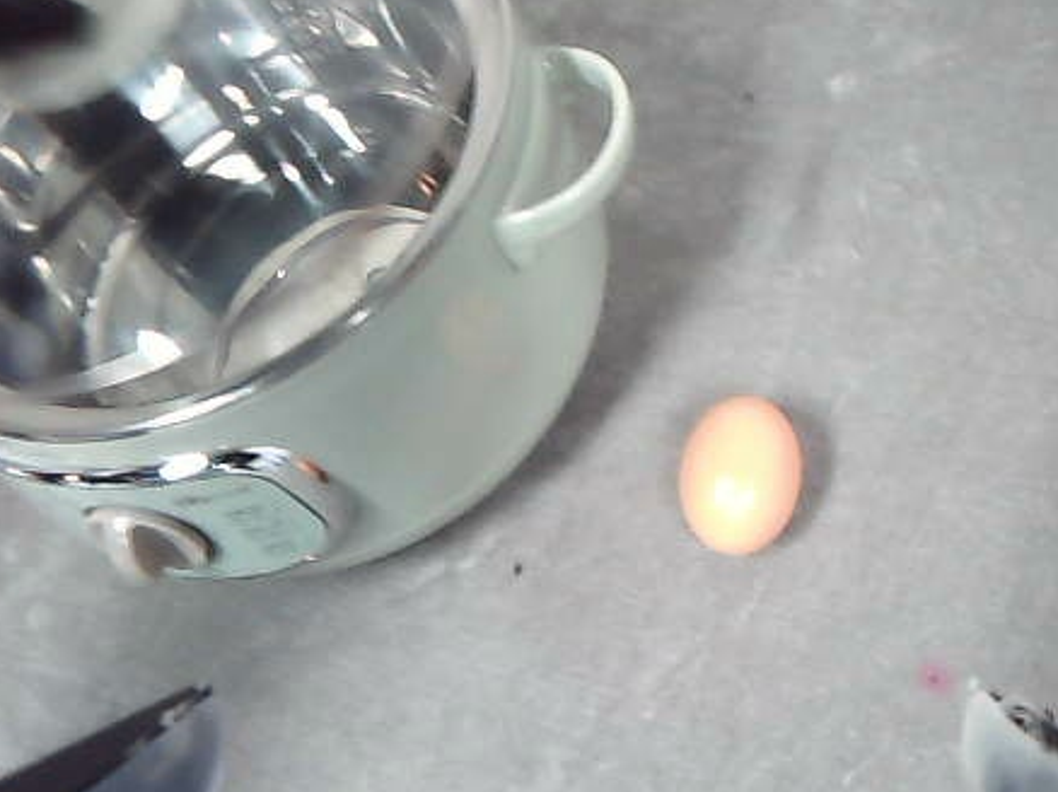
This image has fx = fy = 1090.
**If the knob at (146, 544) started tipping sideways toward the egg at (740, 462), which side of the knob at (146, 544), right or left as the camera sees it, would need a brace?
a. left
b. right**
b

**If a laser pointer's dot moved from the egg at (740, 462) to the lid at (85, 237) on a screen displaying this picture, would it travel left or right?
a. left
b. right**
a

